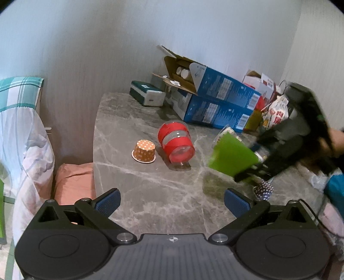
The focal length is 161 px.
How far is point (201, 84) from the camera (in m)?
0.449
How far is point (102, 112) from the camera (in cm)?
41.8
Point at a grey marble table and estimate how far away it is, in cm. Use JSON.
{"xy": [151, 193], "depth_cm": 24.1}
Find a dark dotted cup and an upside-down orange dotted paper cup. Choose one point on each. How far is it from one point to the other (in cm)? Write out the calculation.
Dark dotted cup: pixel (264, 190), depth ~ 30.1 cm
Upside-down orange dotted paper cup: pixel (145, 150), depth ~ 28.8 cm
Gap across the image ~ 26.2 cm
Depth gap = 30.1 - 28.8 = 1.3 cm
Distance = sqrt(gap across the image**2 + depth gap**2) = sqrt(26.2**2 + 1.3**2) = 26.2 cm
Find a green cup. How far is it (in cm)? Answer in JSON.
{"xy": [233, 155], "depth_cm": 25.5}
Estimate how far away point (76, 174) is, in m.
0.582
